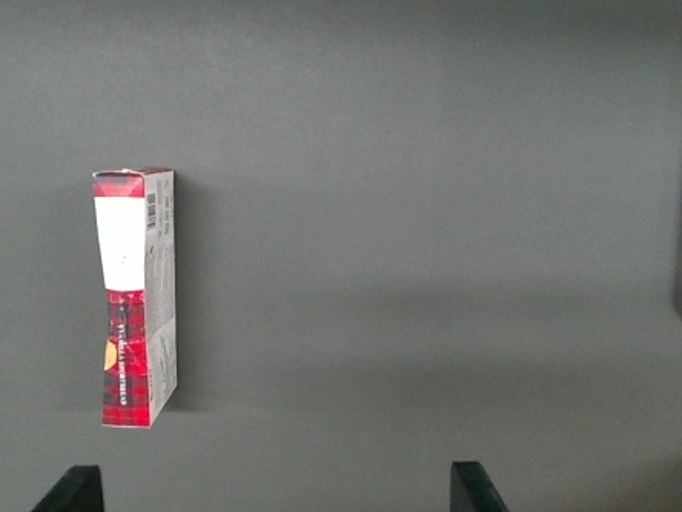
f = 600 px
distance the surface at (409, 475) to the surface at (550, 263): 24.4 centimeters
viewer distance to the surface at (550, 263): 55.6 centimeters
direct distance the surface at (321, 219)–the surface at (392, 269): 8.0 centimeters
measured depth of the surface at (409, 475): 57.9 centimeters
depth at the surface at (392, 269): 55.0 centimeters
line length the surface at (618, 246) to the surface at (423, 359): 20.6 centimeters
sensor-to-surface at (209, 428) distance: 56.2 centimeters
